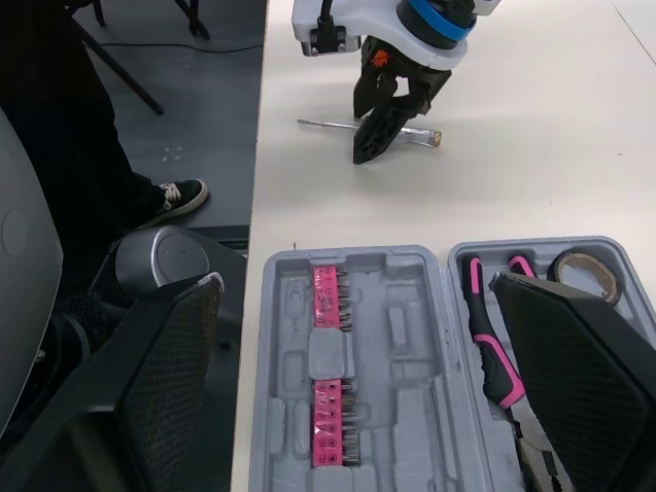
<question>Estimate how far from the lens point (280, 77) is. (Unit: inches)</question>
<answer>16.7 inches</answer>
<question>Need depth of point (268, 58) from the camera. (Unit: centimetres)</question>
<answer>44.5 centimetres</answer>
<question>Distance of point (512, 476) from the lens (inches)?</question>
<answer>8.3 inches</answer>
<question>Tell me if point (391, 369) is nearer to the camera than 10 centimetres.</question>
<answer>No</answer>
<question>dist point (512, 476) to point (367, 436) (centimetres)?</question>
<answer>7.9 centimetres</answer>
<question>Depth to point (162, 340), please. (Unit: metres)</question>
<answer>0.067 metres</answer>
